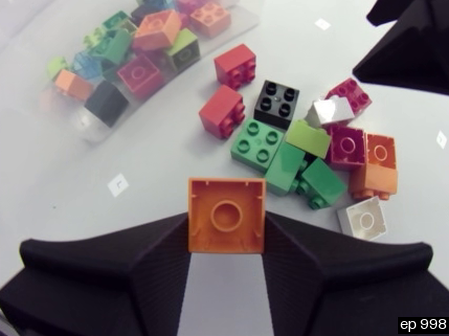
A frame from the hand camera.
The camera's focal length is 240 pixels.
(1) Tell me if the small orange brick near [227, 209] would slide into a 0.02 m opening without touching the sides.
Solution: no
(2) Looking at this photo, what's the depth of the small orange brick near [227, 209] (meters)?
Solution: 0.099 m
